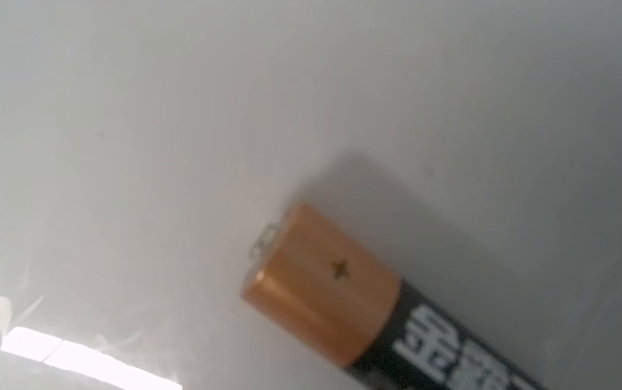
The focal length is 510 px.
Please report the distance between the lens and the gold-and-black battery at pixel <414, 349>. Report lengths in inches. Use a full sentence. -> The distance between the lens and the gold-and-black battery at pixel <414, 349> is 2.6 in.
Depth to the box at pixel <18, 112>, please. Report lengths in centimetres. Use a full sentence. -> From the viewpoint of this photo, the box at pixel <18, 112> is 6.9 cm away.
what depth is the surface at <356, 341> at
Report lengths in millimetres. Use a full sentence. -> The z-distance from the camera to the surface at <356, 341> is 64 mm.
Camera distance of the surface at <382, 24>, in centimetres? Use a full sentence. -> The range from the camera to the surface at <382, 24> is 6.6 cm.
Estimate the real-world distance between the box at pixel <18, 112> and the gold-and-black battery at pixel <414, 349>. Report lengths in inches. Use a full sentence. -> The actual distance between the box at pixel <18, 112> and the gold-and-black battery at pixel <414, 349> is close to 2.3 in.
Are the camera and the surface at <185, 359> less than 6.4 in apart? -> yes
